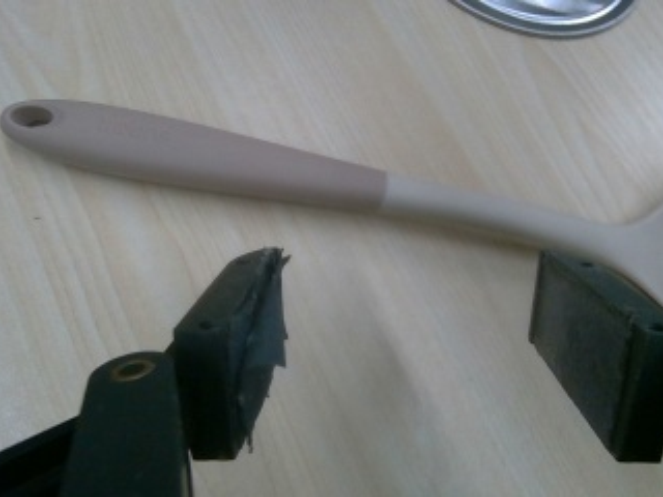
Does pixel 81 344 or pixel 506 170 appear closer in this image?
pixel 81 344

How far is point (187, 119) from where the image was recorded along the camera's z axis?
0.581 ft

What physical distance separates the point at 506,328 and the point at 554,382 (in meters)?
0.026

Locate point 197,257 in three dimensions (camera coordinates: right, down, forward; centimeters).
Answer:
(-4.6, 0.3, 16.1)

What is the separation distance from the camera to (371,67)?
0.641ft

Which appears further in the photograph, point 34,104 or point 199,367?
point 34,104

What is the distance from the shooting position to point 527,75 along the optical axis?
0.205 m

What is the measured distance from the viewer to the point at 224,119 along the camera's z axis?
0.179 meters

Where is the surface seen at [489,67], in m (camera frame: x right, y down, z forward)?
(0.074, -0.084, 0.204)

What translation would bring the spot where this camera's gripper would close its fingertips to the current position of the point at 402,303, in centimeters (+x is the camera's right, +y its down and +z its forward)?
(0.9, 1.4, 5.3)

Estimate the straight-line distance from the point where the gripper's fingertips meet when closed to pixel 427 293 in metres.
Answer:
0.059

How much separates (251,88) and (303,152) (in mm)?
41

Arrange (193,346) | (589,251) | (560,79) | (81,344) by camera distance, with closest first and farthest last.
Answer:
(193,346)
(81,344)
(589,251)
(560,79)

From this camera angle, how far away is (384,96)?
0.191m

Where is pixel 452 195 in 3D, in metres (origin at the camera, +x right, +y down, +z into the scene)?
(0.046, -0.020, 0.168)

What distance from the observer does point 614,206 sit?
0.618 feet

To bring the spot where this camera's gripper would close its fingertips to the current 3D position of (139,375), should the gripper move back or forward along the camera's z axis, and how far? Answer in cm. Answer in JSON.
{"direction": "back", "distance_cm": 4.5}

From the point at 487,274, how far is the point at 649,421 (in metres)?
0.107

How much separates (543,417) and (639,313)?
106mm

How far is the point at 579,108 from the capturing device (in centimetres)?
20.3

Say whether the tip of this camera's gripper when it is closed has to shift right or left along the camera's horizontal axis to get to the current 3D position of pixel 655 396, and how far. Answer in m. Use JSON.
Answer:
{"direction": "right", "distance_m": 0.033}

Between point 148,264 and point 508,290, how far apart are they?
5.20 inches

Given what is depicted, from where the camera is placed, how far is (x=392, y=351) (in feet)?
0.520

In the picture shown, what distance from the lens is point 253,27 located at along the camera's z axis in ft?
0.636

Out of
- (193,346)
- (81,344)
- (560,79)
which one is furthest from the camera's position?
(560,79)

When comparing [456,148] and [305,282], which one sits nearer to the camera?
[305,282]

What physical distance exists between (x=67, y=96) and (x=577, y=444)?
8.91 inches
